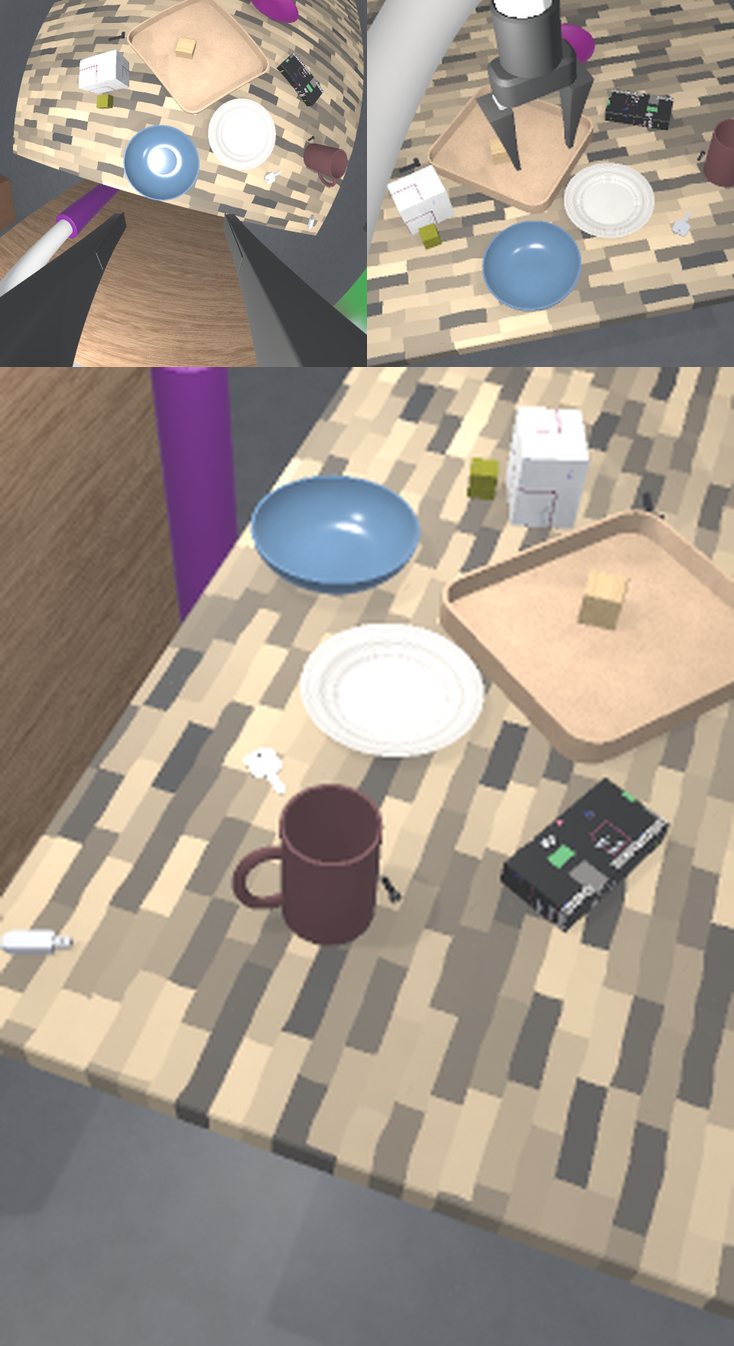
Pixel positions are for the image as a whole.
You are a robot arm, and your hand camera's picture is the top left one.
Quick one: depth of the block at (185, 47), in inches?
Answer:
10.3 in.
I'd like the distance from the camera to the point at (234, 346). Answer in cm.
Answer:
30.5 cm.
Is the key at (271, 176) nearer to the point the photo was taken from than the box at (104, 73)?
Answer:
No.
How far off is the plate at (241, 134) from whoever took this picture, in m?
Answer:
0.351 m.
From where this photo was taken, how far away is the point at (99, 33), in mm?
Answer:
272 mm.
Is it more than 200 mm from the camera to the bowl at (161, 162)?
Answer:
Yes.
